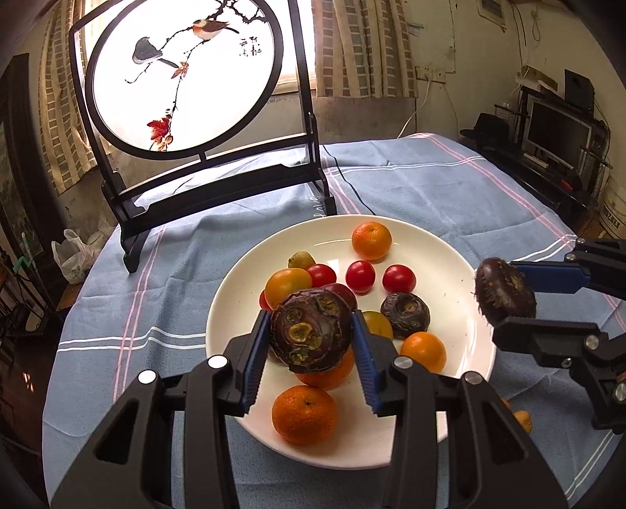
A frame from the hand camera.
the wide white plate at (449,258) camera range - 0.222 m
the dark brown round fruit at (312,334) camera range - 0.103 m
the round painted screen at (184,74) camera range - 0.226 m
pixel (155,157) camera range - 0.280 m
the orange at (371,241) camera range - 0.243 m
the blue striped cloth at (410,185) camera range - 0.397 m
